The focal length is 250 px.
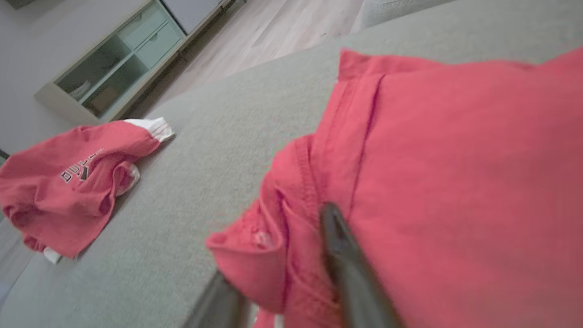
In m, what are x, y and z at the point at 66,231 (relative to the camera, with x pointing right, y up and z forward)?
(-0.242, -0.072, 0.262)

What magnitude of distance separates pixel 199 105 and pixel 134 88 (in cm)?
184.9

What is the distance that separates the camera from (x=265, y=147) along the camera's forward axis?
0.205 meters

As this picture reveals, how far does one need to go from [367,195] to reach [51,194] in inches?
13.27

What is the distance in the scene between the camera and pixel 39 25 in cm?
165.5

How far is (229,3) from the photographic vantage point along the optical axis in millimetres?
2882

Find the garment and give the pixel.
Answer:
(477, 165)

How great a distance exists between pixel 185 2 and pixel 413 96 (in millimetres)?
2526

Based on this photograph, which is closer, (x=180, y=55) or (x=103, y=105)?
(x=103, y=105)

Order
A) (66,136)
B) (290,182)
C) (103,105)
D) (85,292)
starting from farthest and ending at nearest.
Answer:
(103,105) → (66,136) → (85,292) → (290,182)

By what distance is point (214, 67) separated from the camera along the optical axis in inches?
70.55

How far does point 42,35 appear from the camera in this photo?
1.670 meters

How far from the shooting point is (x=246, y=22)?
216.2 centimetres

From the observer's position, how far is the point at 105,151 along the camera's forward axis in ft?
0.927

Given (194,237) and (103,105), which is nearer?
(194,237)

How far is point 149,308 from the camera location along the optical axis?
161 millimetres

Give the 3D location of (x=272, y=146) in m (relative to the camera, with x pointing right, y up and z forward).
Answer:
(-0.015, 0.013, 0.201)

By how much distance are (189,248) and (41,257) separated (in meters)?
0.311
